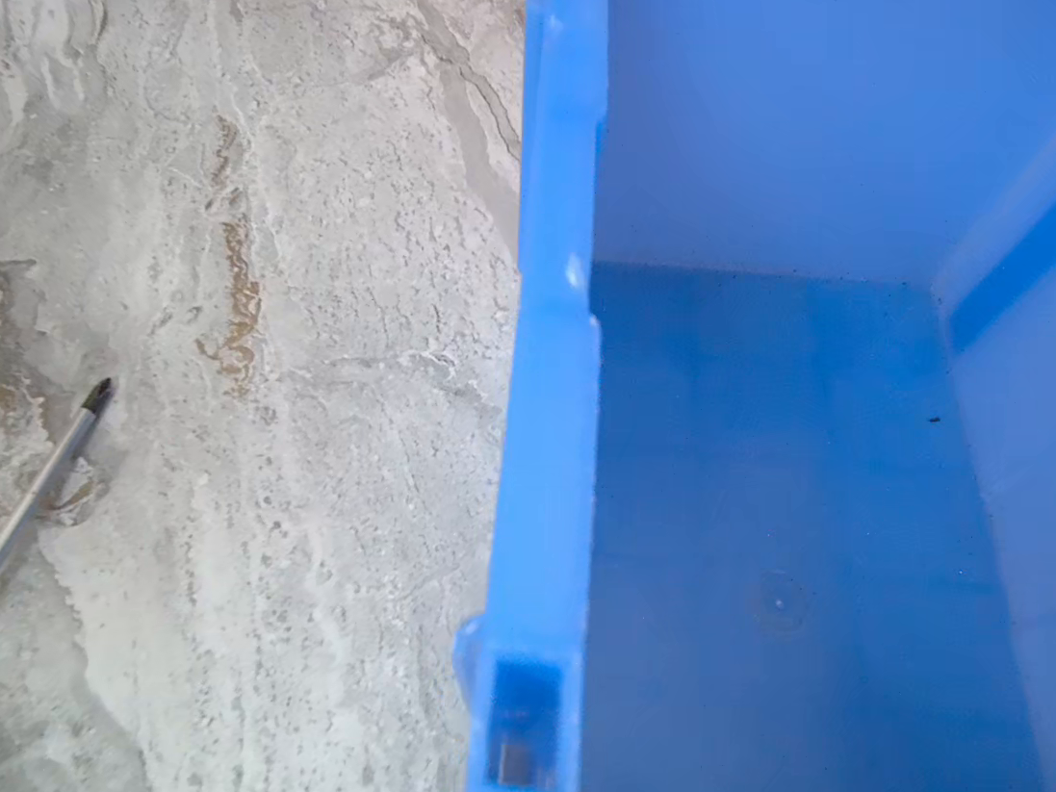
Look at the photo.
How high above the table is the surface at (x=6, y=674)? 0.00 meters
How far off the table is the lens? 0.17 meters
